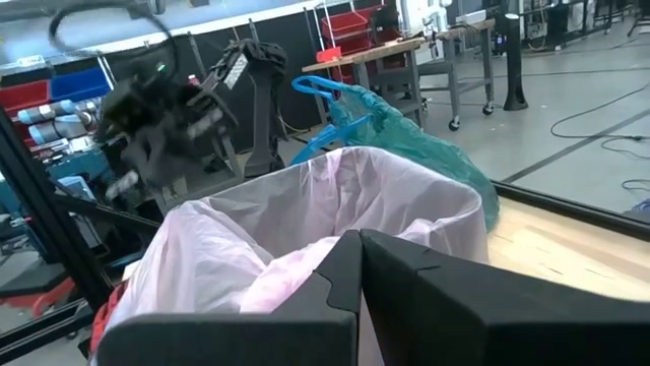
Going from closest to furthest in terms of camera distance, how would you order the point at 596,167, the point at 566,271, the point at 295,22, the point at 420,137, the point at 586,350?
the point at 586,350
the point at 566,271
the point at 420,137
the point at 596,167
the point at 295,22

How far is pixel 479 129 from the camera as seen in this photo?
328.8 centimetres

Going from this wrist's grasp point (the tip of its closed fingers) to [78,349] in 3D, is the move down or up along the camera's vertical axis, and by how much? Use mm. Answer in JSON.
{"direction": "down", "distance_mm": 240}

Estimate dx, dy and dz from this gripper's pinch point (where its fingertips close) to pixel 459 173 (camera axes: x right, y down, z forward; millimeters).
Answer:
(209, -37, 432)

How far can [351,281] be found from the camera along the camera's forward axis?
0.070 metres

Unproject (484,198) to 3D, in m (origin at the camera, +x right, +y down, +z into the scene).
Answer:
(0.267, 0.024, 0.552)

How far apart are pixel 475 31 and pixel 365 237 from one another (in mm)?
3907

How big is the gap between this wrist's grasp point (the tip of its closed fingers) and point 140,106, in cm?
36.2

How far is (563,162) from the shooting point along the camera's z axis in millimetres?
2282

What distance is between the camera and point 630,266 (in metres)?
0.407

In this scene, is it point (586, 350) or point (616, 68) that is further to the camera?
point (616, 68)

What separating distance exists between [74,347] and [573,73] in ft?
17.527

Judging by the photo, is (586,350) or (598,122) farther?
(598,122)

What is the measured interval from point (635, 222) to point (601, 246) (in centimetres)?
5.9

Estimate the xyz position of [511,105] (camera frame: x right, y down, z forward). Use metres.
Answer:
(2.034, -0.873, 3.593)

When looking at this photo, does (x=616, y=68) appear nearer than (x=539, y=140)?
No

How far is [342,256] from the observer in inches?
3.27

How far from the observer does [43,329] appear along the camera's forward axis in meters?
0.570

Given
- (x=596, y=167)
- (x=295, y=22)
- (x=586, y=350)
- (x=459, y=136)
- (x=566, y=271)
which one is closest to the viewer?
(x=586, y=350)

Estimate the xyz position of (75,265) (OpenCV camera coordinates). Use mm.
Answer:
(-427, 138, 554)

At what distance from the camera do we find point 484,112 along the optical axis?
12.121 feet

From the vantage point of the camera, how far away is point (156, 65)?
411mm

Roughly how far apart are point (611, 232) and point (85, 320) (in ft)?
2.799

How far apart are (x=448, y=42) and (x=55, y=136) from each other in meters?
3.306

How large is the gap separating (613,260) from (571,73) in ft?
16.080

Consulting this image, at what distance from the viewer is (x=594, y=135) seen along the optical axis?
2.529m

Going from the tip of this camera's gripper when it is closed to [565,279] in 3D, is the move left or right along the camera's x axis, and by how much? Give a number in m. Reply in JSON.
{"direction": "right", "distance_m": 0.292}
